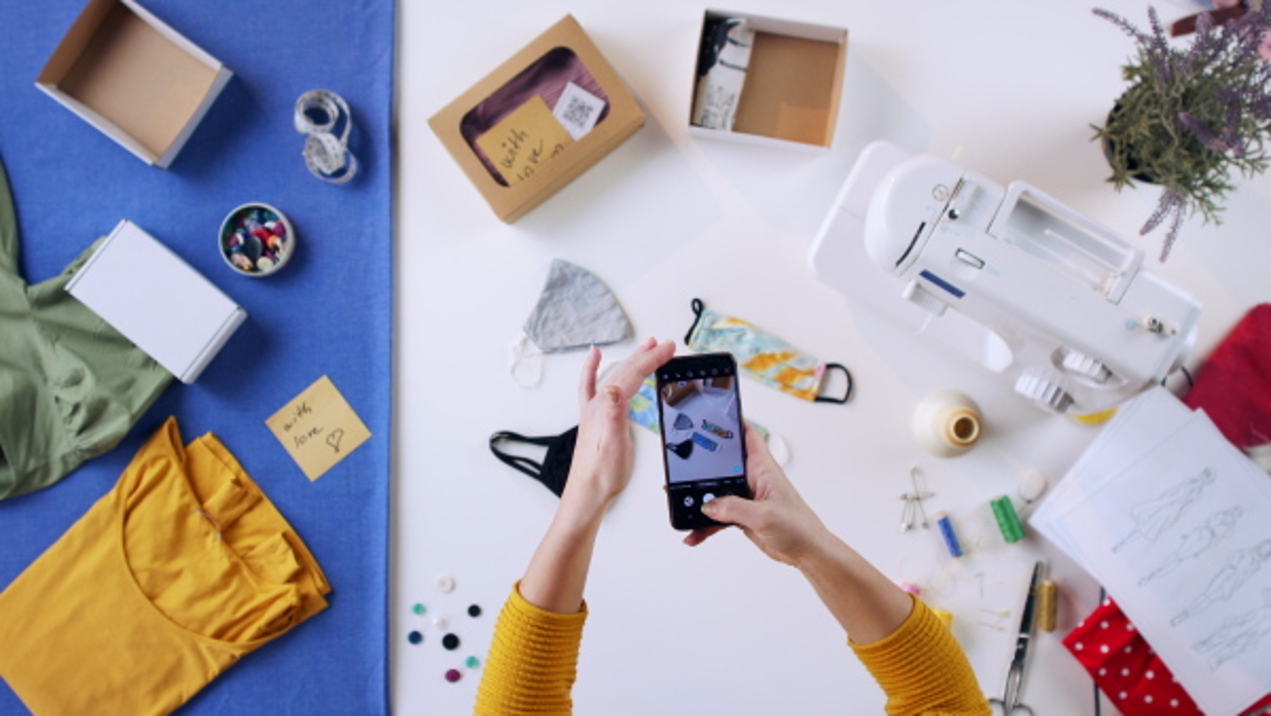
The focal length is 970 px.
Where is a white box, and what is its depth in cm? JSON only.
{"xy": [157, 301], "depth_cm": 99.4}
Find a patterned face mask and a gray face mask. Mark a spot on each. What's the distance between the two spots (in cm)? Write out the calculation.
Patterned face mask: at (763, 354), depth ~ 96.9 cm
Gray face mask: at (566, 320), depth ~ 98.3 cm
Difference in the image plane ~ 20.0 cm
Depth difference = 98.3 - 96.9 = 1.4 cm
Total distance = sqrt(difference in the image plane**2 + depth difference**2) = sqrt(20.0**2 + 1.4**2) = 20.0 cm
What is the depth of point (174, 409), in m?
1.032
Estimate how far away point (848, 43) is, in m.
0.969
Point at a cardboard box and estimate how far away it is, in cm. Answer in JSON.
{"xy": [520, 98], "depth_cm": 96.5}
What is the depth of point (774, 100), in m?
0.979
